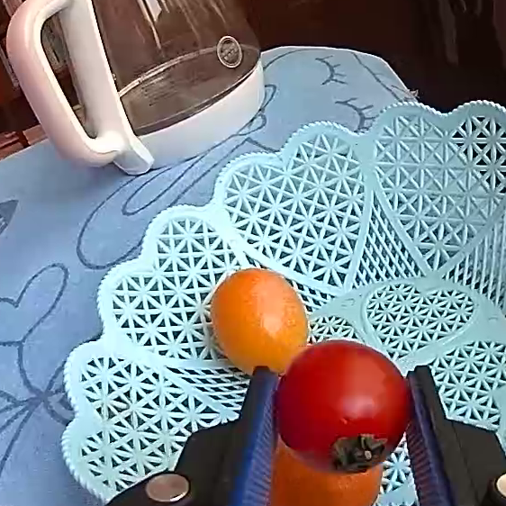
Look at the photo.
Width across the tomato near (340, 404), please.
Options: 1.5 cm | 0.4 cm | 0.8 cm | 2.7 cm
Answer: 2.7 cm
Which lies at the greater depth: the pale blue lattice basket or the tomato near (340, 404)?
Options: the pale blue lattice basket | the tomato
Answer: the pale blue lattice basket
